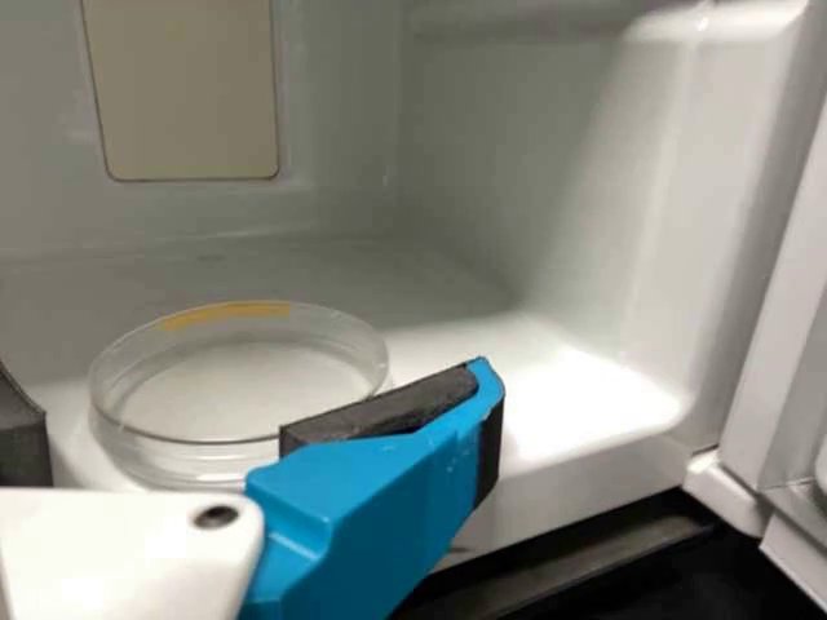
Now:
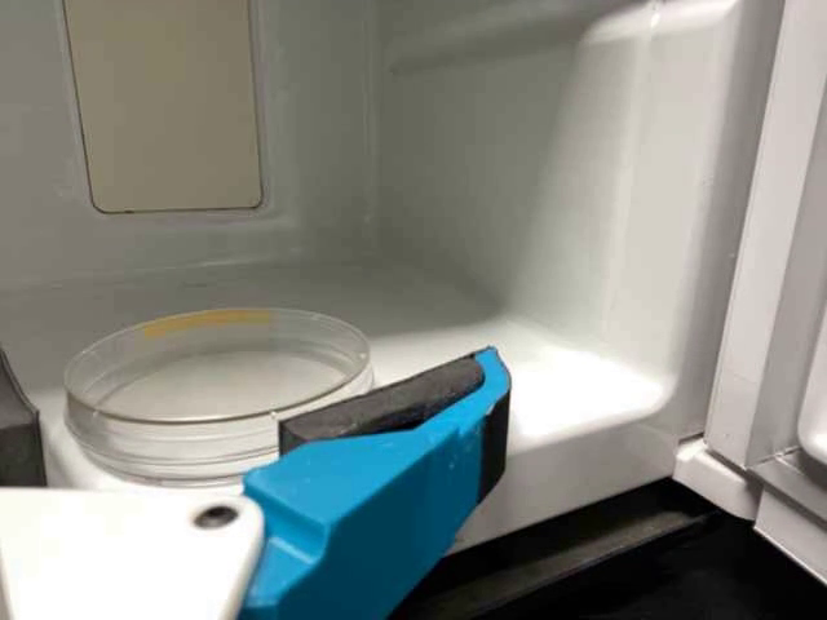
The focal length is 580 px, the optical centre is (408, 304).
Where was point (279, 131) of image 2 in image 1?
[297, 98]
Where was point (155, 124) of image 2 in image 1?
[170, 90]
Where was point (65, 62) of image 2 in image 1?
[78, 24]
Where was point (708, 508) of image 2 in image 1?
[717, 518]
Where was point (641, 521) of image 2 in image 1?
[648, 529]
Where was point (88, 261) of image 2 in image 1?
[103, 229]
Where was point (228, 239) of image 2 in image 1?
[243, 209]
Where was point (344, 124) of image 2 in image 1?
[364, 92]
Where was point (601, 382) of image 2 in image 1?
[618, 393]
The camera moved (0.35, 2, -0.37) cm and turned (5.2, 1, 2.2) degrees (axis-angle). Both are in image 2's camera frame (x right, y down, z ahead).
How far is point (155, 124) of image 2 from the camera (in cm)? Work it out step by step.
Same point in image 1: (170, 90)
Lens distortion: small
Without the rotation = (170, 90) rotated by (-5.2, -1, -2.2) degrees = (158, 156)
Shift in y = 156 - 124 = 32 px
Pixels from centre = 156 - 304 = -148 px
Depth = (focal length × move down - pixels from centre × move ahead) / shift = (580 × 2 - (-148) × (-0.37)) / 32 = (1160 - 54.76) / 32 = 1105.24 / 32 = 34.5 cm
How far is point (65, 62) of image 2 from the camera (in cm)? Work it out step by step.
Same point in image 1: (78, 24)
Lens distortion: small
Without the rotation = (78, 24) rotated by (-5.2, -1, -2.2) degrees = (68, 96)
Shift in y = 96 - 62 = 34 px
Pixels from centre = 96 - 304 = -208 px
Depth = (focal length × move down - pixels from centre × move ahead) / shift = (580 × 2 - (-208) × (-0.37)) / 34 = (1160 - 76.96) / 34 = 1083.04 / 34 = 31.9 cm
